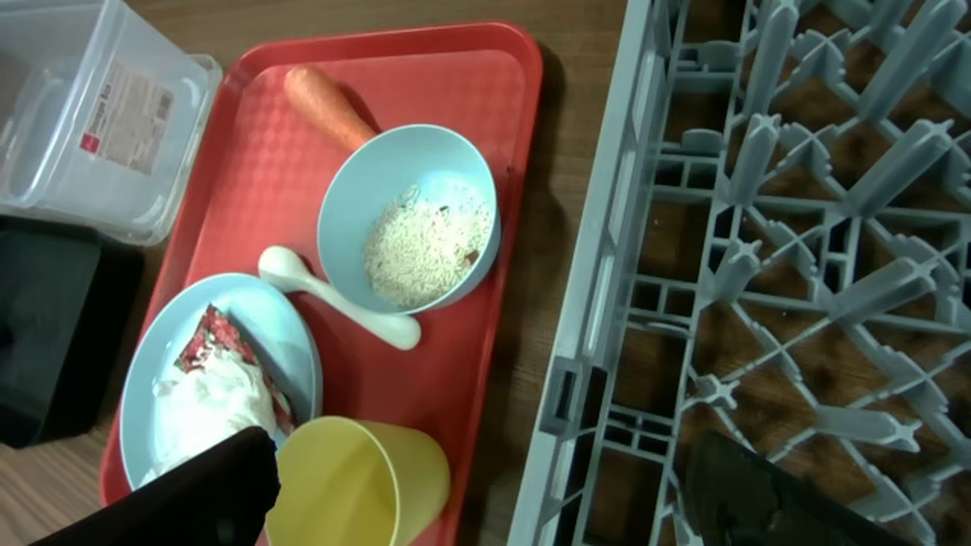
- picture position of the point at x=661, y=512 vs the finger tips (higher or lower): lower
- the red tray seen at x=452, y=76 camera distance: 36.1 centimetres
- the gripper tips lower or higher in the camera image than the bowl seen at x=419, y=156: lower
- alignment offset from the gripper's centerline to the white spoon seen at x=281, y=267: 14.8 centimetres left, then 7.6 centimetres down
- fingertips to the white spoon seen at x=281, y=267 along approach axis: 25.7 centimetres
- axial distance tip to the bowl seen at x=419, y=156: 25.3 centimetres
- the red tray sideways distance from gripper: 2.2 centimetres left
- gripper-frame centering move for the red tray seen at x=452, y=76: 2.2 centimetres left, then 5.2 centimetres up
